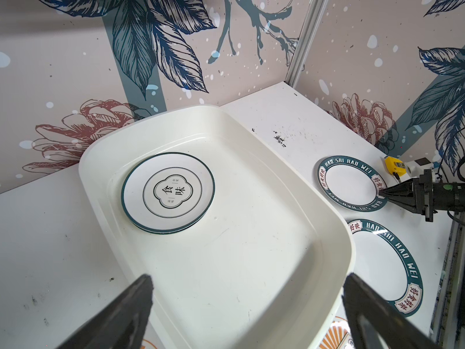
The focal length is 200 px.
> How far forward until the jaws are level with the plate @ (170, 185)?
11.7 in.
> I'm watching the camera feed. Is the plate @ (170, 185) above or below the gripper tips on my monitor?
Above.
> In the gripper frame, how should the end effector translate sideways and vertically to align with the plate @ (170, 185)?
6.4 in left, then 5.0 in down.
